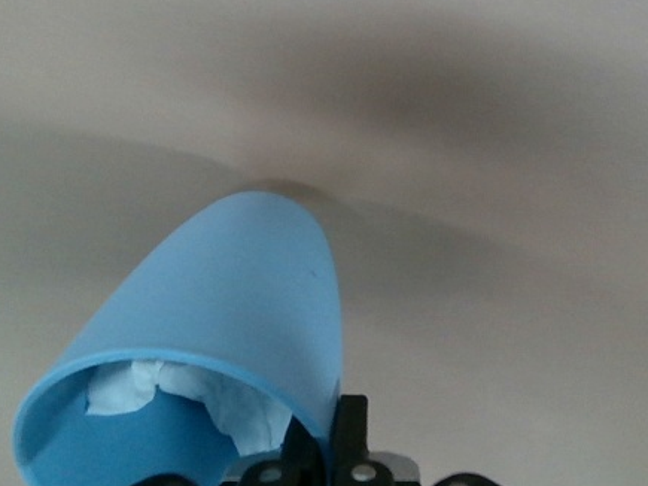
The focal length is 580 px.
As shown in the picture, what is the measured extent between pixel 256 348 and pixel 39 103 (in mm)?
160

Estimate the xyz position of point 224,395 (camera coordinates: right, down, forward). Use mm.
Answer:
(-32, 49, 191)

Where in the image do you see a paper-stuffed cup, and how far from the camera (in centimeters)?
[231,295], 15.1 centimeters

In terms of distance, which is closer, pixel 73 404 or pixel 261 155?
pixel 73 404

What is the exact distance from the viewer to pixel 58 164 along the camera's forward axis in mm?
249

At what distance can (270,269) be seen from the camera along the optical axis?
0.575 feet

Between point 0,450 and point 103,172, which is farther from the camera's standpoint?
point 0,450

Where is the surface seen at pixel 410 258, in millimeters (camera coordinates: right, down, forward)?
(39, 7, 261)

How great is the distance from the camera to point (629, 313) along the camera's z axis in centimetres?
26.7

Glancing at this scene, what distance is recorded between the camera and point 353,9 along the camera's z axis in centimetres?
20.7

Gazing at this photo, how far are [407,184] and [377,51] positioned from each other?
5.7cm

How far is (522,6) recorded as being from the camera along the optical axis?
0.660ft

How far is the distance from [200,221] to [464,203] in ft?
0.364

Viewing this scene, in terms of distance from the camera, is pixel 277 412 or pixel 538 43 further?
pixel 538 43

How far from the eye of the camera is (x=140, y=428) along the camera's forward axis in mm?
185

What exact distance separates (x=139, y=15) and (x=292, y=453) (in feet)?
0.546

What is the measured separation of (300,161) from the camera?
24.0 centimetres

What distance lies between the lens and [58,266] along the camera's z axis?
27.6 centimetres
